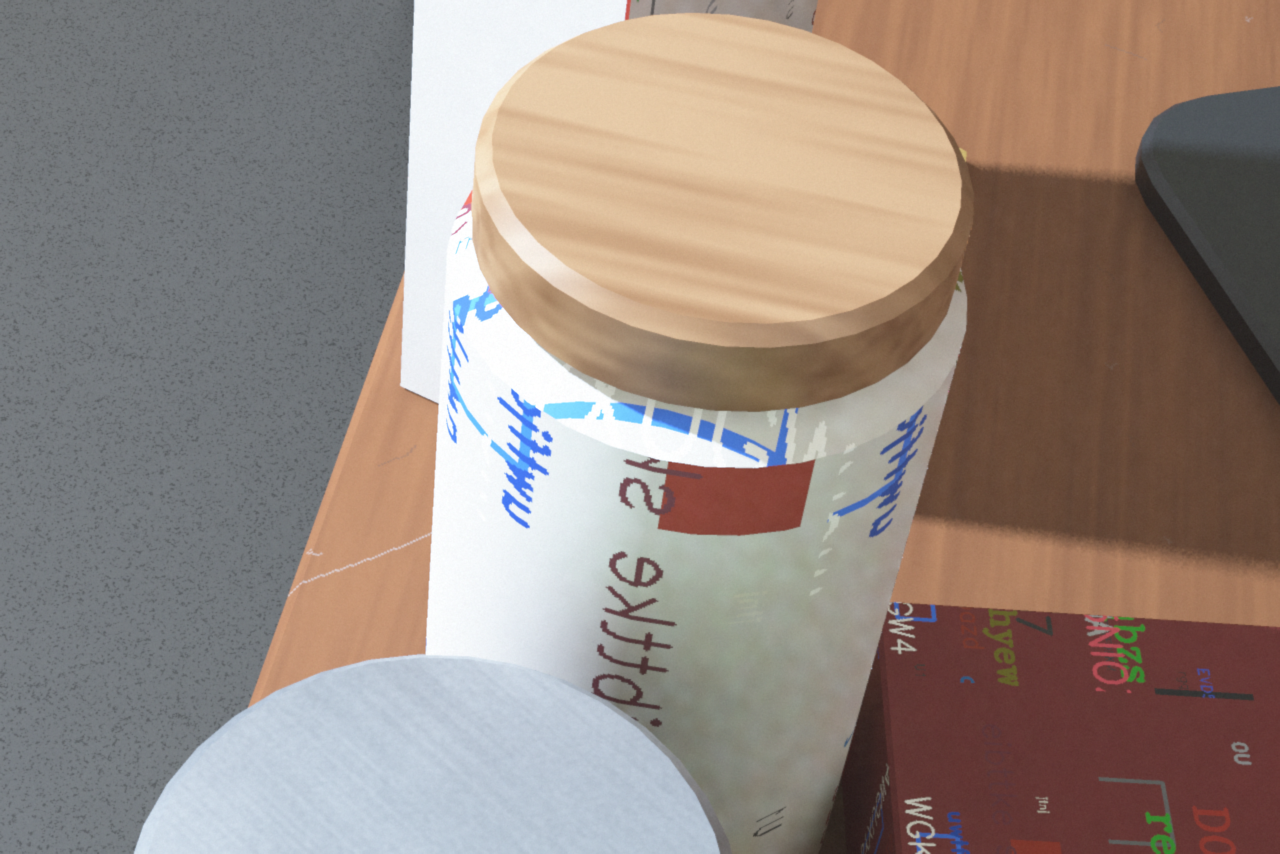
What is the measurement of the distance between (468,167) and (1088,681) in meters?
0.138

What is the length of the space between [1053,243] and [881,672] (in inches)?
6.42

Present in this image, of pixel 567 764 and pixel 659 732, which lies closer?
pixel 567 764

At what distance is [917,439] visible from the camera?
0.999 ft

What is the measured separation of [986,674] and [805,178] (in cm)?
11.4

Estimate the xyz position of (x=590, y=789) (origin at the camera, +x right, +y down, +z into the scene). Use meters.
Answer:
(-0.006, 0.044, 0.284)

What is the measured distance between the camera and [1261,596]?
44.6cm

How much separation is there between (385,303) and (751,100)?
3.495 feet

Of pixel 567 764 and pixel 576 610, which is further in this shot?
pixel 576 610

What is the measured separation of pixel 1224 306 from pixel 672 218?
0.238 metres

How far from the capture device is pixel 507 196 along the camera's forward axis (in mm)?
288

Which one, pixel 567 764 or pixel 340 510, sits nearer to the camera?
pixel 567 764

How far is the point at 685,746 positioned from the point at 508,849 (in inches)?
2.27

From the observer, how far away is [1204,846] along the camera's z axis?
1.178 feet

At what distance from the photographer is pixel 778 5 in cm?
44.8

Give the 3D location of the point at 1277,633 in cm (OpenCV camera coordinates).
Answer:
(10.5, 3.4, 39.0)

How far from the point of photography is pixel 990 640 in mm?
382

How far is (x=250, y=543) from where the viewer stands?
1.226m

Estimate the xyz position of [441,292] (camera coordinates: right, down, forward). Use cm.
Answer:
(-3.7, -2.5, 43.7)

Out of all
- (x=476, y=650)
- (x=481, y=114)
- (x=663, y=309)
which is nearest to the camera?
(x=663, y=309)

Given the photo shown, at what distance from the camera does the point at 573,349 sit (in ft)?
0.935

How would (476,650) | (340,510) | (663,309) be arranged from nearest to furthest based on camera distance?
1. (663,309)
2. (476,650)
3. (340,510)

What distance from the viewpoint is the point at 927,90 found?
1.779 feet
